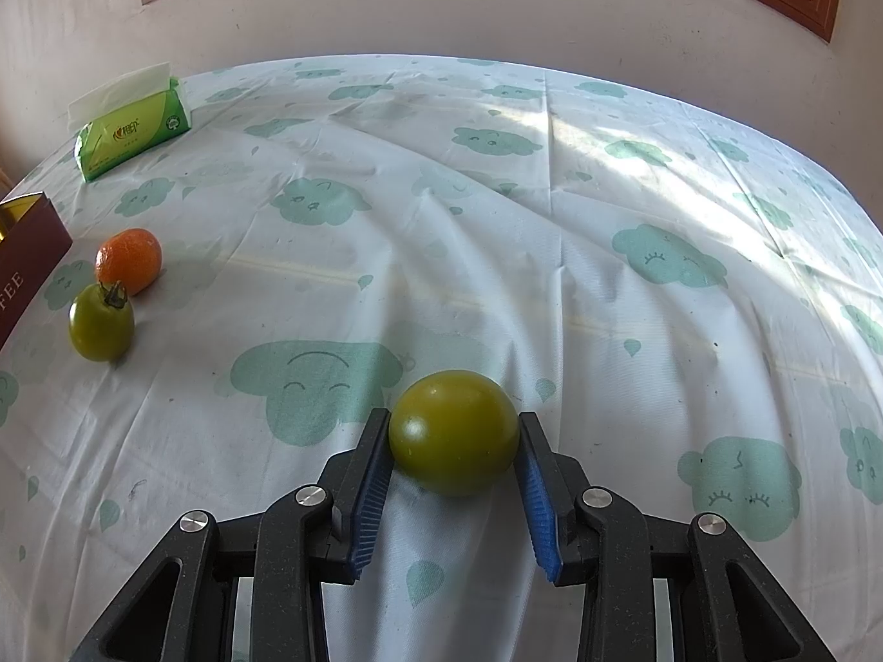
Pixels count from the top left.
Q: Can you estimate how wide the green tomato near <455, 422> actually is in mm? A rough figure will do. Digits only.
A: 35
